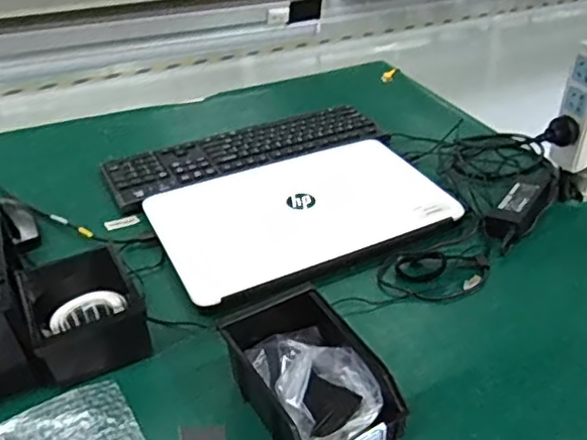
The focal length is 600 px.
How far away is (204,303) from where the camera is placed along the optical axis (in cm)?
68.7

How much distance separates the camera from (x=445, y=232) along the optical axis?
780mm

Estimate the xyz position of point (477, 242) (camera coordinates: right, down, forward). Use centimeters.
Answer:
(23.9, 3.1, 75.0)

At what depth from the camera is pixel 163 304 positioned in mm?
709

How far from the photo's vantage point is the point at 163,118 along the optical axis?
3.598 feet

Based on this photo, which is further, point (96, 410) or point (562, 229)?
point (562, 229)

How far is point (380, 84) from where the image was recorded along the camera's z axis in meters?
1.199

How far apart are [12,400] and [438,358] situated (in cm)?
42.4

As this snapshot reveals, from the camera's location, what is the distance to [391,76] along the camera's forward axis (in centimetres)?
119.0

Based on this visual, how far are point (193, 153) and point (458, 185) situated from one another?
1.340 feet

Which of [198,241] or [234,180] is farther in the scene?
[234,180]

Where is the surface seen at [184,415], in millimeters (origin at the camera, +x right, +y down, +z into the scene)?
(-102, 190, 586)

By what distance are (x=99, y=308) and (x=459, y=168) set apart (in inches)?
21.19

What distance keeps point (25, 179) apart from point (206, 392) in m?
0.539

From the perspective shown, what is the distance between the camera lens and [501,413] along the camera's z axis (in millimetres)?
556

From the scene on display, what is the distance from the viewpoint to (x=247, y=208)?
0.824 meters

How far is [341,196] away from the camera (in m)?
0.844

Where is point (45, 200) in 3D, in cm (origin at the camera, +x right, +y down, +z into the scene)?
(-34.7, -2.5, 91.6)

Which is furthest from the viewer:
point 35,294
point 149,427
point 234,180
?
point 234,180

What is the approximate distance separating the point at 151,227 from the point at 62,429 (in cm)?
29.9

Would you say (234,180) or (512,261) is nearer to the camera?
(512,261)

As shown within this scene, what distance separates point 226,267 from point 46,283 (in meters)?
0.197

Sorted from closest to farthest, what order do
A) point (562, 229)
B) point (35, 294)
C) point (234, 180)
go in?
point (35, 294)
point (562, 229)
point (234, 180)
